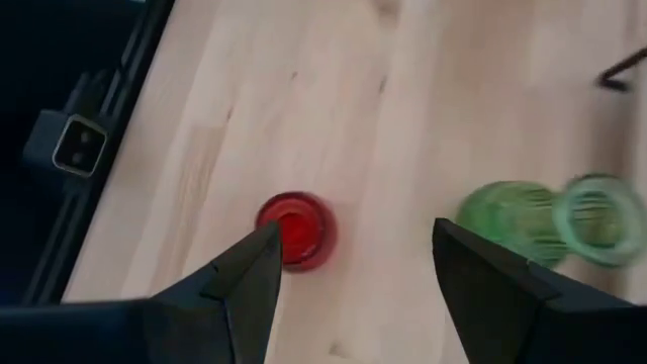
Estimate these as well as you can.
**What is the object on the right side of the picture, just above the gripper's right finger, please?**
It is a green, see-through object that looks like a glass or goblet lying on its side.

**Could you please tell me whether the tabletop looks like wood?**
Yes, it does.

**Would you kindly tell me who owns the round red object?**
Sorry, the photo can't tell me that.

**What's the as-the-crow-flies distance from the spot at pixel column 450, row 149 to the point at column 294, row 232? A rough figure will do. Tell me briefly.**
I get 19 centimetres.

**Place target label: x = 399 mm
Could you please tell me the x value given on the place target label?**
The x value given is 399 mm.

